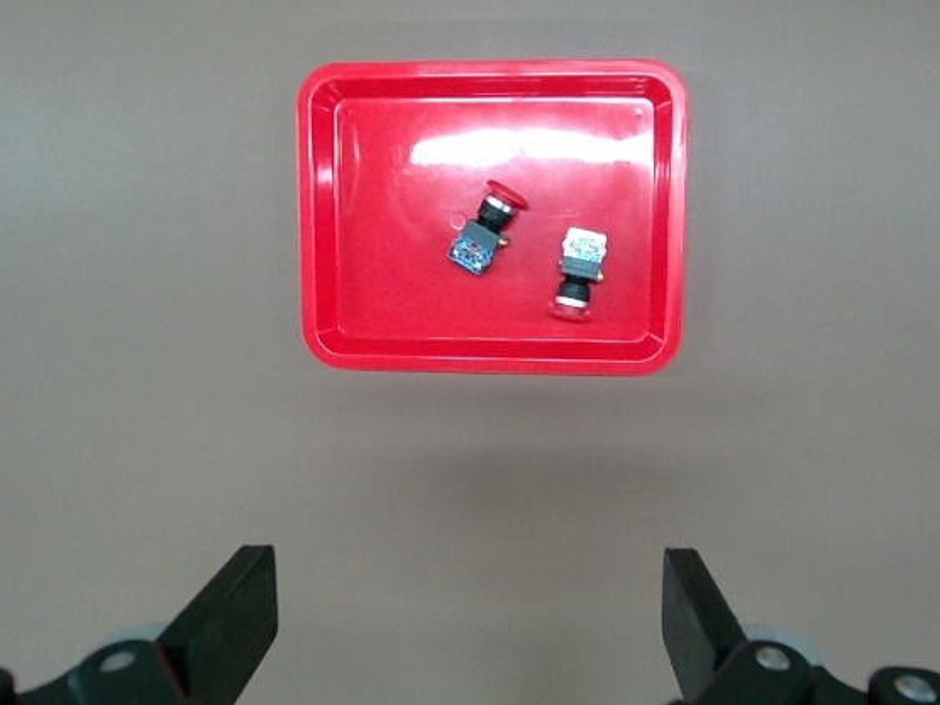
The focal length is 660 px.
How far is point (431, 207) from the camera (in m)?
0.593
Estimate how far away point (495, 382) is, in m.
0.608
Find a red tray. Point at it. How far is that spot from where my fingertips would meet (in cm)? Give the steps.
Where the fingertips would meet: at (472, 562), depth ≈ 16.4 cm
Red tray: at (400, 141), depth ≈ 58.8 cm
Forward = object depth - fingertip depth = 58.8 - 16.4 = 42.4 cm
Right of the fingertips ≈ -9.1 cm
Down from the fingertips ≈ -21.7 cm
Straight-line distance = √(forward² + right² + down²) = √(42.4² + (-9.1)² + (-21.7)²) = 48.5 cm
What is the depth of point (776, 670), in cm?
10.1
